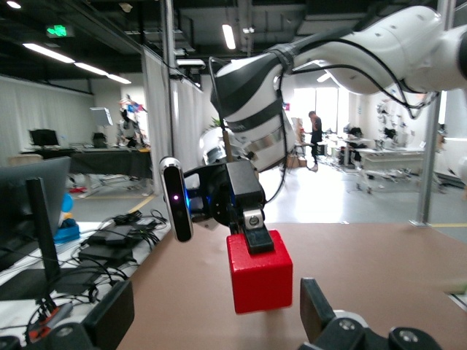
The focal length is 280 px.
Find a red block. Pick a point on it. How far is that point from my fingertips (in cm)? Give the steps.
Where the fingertips would meet: pixel (218, 285), depth: about 16.4 cm
Red block: pixel (261, 276), depth: about 27.8 cm
Ahead = object depth - fingertip depth = 27.8 - 16.4 = 11.4 cm
Right of the fingertips: about 3.6 cm
Down from the fingertips: about 3.5 cm
Distance = sqrt(ahead^2 + right^2 + down^2) = sqrt(11.4^2 + 3.6^2 + 3.5^2) = 12.5 cm
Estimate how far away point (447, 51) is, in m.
0.461
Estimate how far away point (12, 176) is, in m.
0.806
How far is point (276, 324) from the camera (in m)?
0.666
